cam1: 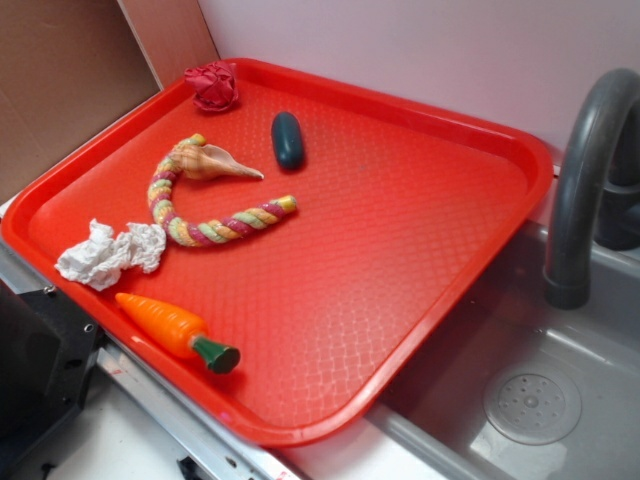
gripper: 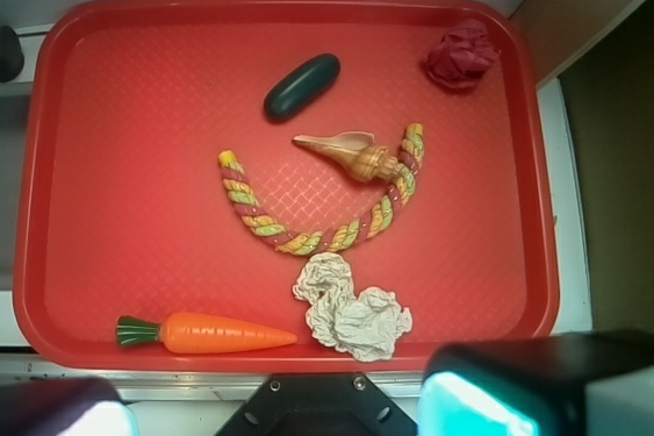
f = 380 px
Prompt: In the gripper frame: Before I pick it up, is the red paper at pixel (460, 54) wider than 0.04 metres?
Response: yep

